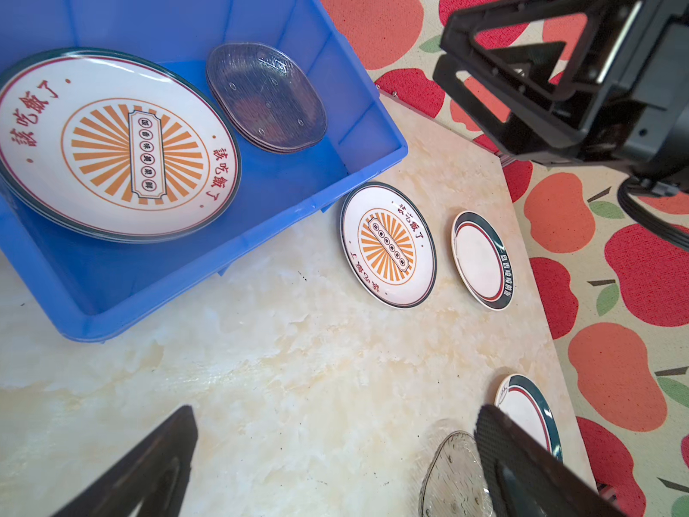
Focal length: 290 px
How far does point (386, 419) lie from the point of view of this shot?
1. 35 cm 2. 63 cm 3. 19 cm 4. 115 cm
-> 1
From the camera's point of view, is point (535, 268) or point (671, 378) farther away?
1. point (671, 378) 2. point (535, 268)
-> 2
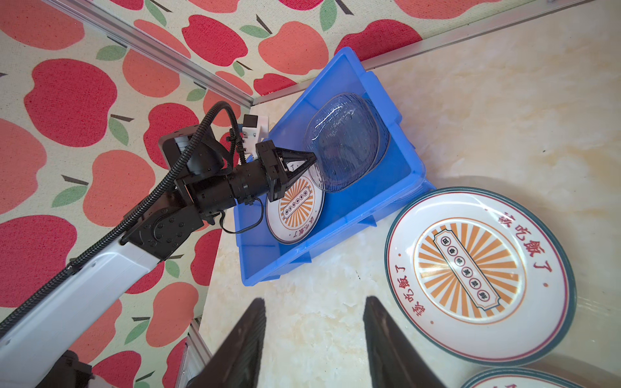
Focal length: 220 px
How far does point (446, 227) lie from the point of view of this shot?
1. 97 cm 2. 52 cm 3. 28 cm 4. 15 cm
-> 3
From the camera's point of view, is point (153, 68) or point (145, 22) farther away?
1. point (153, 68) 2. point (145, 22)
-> 1
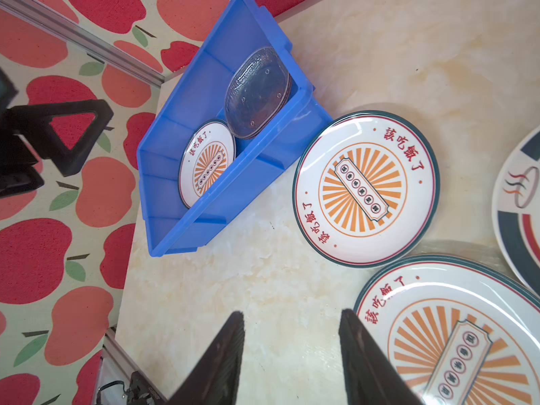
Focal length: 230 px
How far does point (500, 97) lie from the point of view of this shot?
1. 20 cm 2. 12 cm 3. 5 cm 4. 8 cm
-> 1
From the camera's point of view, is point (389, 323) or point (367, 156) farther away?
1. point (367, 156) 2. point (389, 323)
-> 1
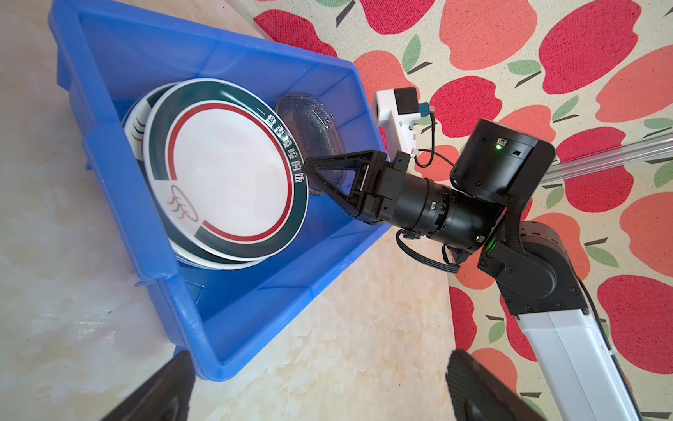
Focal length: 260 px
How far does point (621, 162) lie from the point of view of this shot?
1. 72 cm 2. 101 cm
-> 1
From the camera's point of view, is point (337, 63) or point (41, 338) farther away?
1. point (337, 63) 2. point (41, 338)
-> 1
